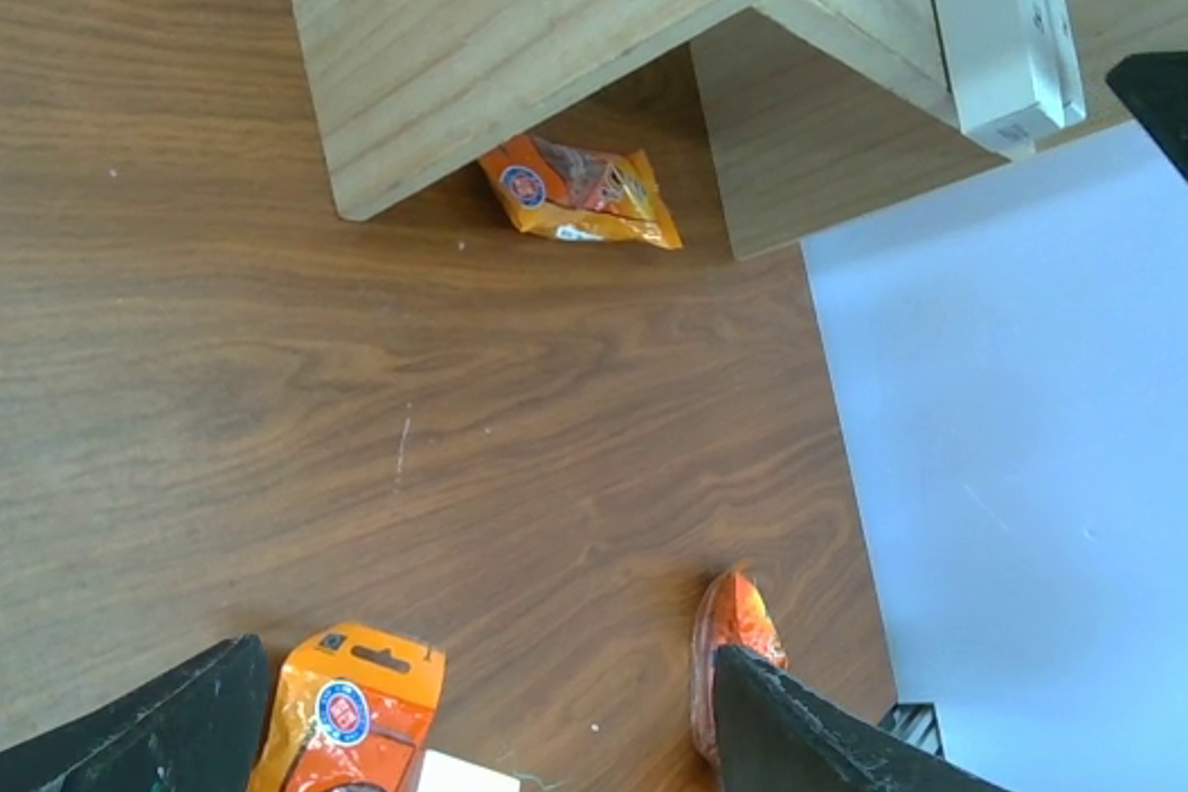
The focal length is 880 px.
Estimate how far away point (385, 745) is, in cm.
34.2
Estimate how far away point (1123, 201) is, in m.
0.674
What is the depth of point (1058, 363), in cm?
72.8
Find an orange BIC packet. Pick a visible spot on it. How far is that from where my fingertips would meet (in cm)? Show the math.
Where the fingertips would meet: pixel (485, 658), depth: about 14.8 cm
Orange BIC packet: pixel (561, 192), depth: about 47.5 cm
Forward = object depth - fingertip depth = 47.5 - 14.8 = 32.7 cm
Right of the fingertips: about 2.3 cm
Down from the fingertips: about -19.9 cm
Distance = sqrt(forward^2 + right^2 + down^2) = sqrt(32.7^2 + 2.3^2 + (-19.9)^2) = 38.3 cm
